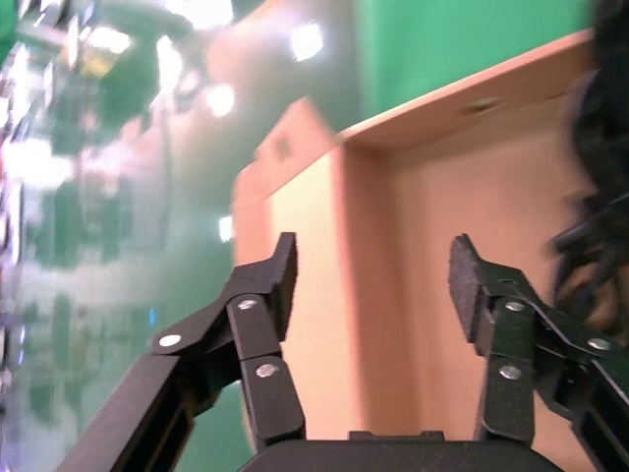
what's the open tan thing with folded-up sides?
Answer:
a cardboard box
The box floor at <423, 206> — depth?
Answer:
30.5 centimeters
Between pixel <417, 298> and pixel <596, 209>, which is further from where the shot was taken?
Answer:
pixel <417, 298>
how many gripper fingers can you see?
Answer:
two
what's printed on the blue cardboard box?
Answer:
The cardboard box isn't blue, it's brown, and no print is visible on it.
Pixel <265, 395> further away than pixel <549, 88>? (Y/N)
Answer:
N
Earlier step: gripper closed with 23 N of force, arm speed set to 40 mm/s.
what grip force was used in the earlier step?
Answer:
The grip force was 23 N.
